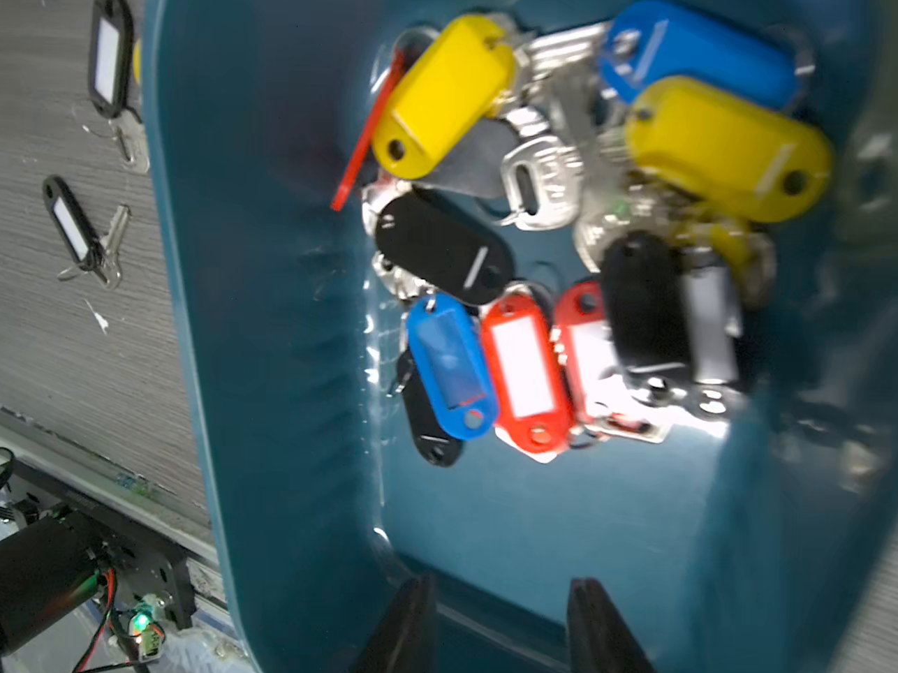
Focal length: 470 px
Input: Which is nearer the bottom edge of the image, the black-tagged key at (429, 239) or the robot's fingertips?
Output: The robot's fingertips.
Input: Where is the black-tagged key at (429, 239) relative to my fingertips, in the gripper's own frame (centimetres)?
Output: 2.6 centimetres left, 4.8 centimetres up, 7.5 centimetres forward.
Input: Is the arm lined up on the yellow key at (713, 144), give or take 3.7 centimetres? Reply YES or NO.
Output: NO.
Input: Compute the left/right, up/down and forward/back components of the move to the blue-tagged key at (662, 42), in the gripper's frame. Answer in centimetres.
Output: 3.0 centimetres right, 9.5 centimetres up, 5.2 centimetres forward.
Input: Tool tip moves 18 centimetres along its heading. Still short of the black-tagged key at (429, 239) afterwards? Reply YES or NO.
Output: NO.
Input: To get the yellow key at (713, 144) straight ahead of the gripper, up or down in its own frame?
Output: Up.
